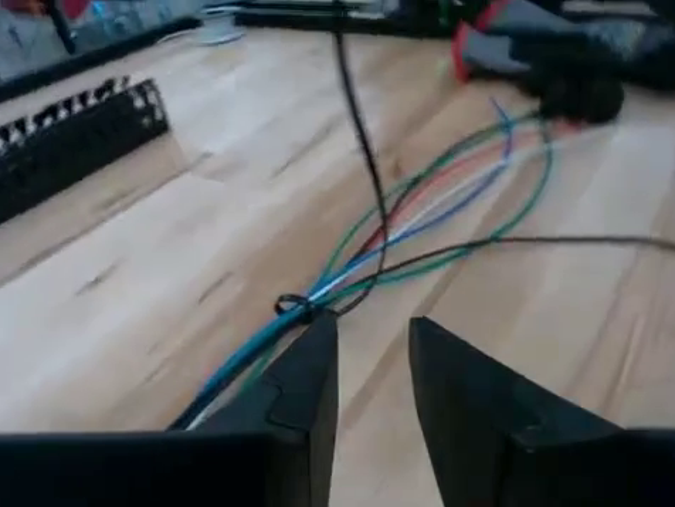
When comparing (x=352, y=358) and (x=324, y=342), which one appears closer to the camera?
(x=324, y=342)

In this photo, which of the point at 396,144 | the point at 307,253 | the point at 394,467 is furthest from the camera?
the point at 396,144

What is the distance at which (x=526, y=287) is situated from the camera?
0.769 ft

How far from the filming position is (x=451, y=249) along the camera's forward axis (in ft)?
0.861

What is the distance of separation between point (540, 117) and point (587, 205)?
0.125 meters

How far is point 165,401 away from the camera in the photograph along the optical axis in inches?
8.01

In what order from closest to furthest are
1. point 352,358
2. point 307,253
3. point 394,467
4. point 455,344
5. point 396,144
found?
point 455,344 < point 394,467 < point 352,358 < point 307,253 < point 396,144

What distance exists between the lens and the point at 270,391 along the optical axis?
67 millimetres

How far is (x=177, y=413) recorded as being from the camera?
198 millimetres

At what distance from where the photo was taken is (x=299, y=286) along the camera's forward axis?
252mm

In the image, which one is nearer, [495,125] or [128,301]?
[128,301]

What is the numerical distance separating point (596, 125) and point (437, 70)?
18.0cm

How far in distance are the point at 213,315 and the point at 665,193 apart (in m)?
0.280

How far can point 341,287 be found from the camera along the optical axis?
24.8cm

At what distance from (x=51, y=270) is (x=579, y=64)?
17.26 inches

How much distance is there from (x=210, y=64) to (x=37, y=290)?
1.303 feet

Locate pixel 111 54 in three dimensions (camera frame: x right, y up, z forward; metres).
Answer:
(-0.318, 0.279, 0.642)

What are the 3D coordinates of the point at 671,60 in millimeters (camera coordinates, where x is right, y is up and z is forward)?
(277, 160, 380)

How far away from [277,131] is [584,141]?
0.247 meters

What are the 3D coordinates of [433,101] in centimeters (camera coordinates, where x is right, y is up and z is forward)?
(8.7, 13.8, 42.1)

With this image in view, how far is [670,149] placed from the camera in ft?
1.047

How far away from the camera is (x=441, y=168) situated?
33.1 centimetres

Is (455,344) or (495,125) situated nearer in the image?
(455,344)
